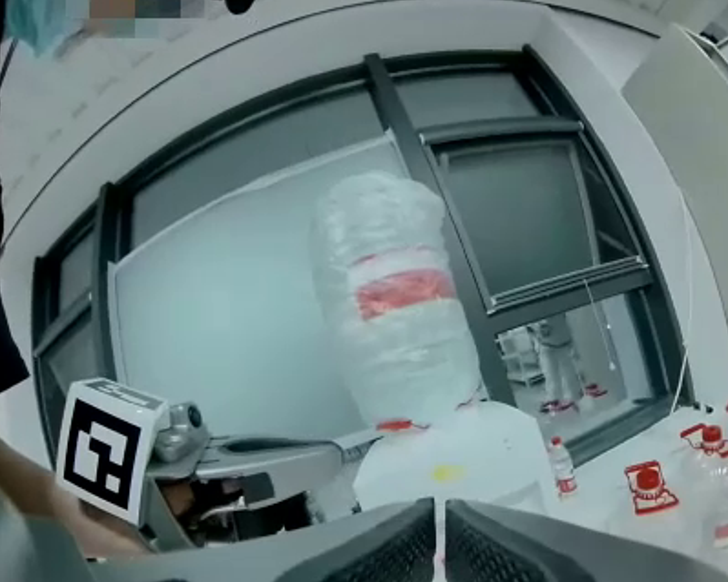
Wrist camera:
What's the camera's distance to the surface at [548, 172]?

The surface at [548, 172] lies at roughly 1251 mm from the camera.

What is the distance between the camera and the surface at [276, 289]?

The surface at [276, 289] appears at a camera distance of 1227 mm.

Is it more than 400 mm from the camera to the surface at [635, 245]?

yes

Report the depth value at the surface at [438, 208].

From the lens, the surface at [438, 208] is about 525 mm away.

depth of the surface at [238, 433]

In this image, the depth of the surface at [238, 433] is roughly 1112 mm.

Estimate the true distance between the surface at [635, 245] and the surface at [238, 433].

The distance separating the surface at [635, 245] and the surface at [238, 433] is roughly 2057 mm.

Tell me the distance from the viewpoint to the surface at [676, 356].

The distance from the camera to the surface at [676, 356] is 753 mm.

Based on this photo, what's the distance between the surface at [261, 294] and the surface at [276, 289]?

The surface at [276, 289] lies at a distance from the surface at [261, 294] of about 71 mm.

